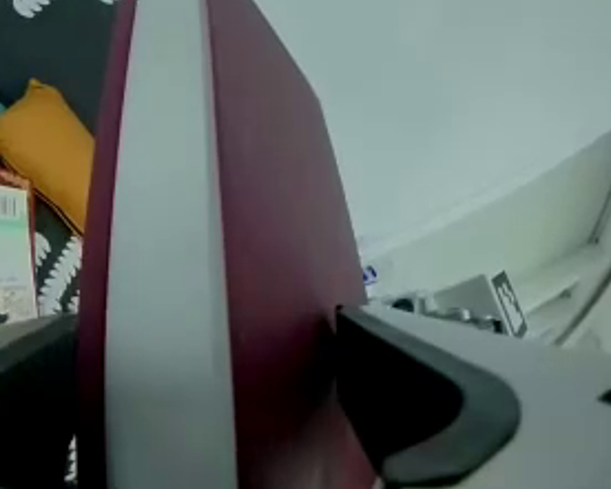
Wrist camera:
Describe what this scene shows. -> A dark red, book-like object with a pale edge stands upright between the dark-tipped jaws of a gripper, filling much of the view. On the left are an orange cushion and a dark fabric with white leaf shapes, along with part of another item that has a barcode. On the right is a pale wall with some blurry white and grey items below it.
camera to the book at x=222, y=335 distance pls
Use mm. -> ~81 millimeters
Is the spot at x=167, y=240 in excess of 60 millimeters from the lens? -> yes
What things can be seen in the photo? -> A dark red book-like object, gripper jaws, an orange cushion, dark fabric with a white leaf pattern, an item with a barcode, a pale wall and some blurry items in the background.
